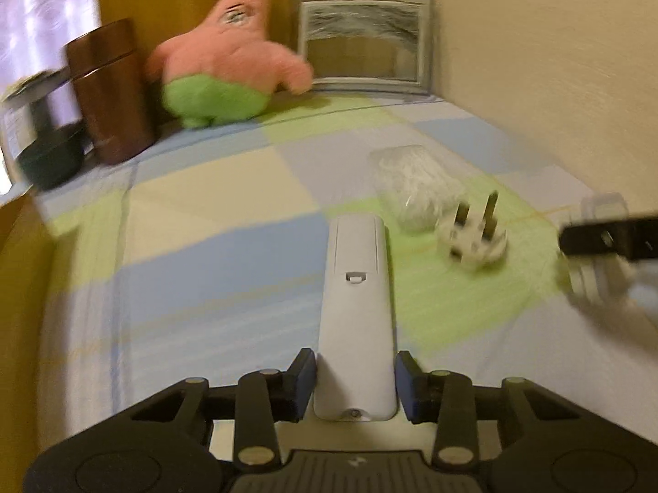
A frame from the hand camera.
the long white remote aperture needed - 38 millimetres.
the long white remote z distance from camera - 178 millimetres.
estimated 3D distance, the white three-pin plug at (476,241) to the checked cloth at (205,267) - 185 millimetres.
